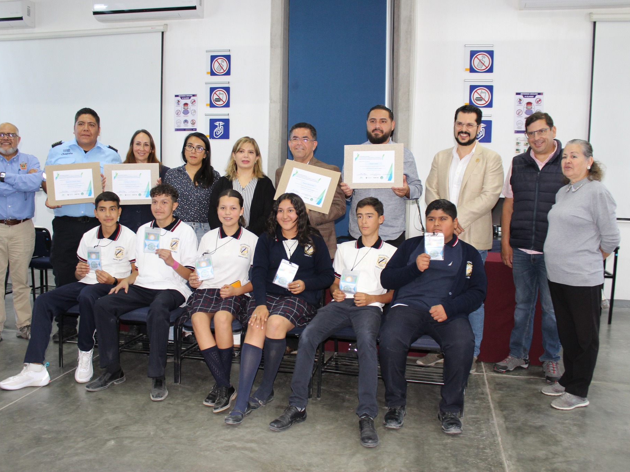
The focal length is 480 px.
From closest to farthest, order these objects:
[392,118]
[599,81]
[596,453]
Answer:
[596,453] → [392,118] → [599,81]

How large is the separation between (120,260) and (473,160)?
2.58m

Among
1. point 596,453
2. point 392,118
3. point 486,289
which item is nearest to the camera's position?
point 596,453

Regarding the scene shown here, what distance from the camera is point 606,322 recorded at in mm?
4885

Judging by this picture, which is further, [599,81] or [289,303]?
[599,81]

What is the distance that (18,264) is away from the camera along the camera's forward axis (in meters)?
3.86

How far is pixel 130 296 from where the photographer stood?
3104 mm

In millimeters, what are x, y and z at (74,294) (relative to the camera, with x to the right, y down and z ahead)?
(-1673, 404, 3259)

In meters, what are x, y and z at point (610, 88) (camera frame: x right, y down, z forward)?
(3.15, -1.58, 5.18)

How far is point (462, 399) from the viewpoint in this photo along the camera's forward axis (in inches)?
104

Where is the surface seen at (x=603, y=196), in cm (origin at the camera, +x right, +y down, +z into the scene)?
(163, -22, 273)

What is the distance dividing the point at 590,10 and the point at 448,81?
1596 millimetres

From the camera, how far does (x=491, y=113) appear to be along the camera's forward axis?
5.37m

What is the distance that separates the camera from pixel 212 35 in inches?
227

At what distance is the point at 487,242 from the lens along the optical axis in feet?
11.1

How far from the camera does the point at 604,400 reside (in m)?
3.03

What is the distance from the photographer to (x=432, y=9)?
534 centimetres

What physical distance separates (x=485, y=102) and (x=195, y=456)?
4.71 meters

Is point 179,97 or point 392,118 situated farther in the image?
point 179,97

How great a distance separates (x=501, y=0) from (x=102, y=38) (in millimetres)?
4807

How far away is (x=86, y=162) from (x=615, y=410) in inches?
161

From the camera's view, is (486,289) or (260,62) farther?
(260,62)

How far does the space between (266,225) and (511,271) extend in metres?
1.80
